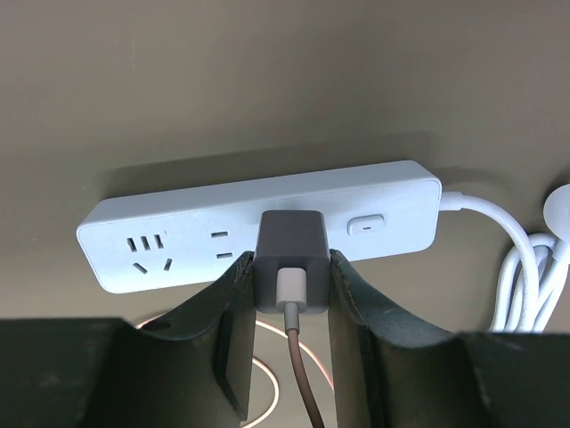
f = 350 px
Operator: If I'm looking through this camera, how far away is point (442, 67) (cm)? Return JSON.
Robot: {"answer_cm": 16.4}
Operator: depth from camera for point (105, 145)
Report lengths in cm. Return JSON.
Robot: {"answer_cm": 16.6}
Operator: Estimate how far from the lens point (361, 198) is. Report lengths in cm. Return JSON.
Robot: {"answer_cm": 16.6}
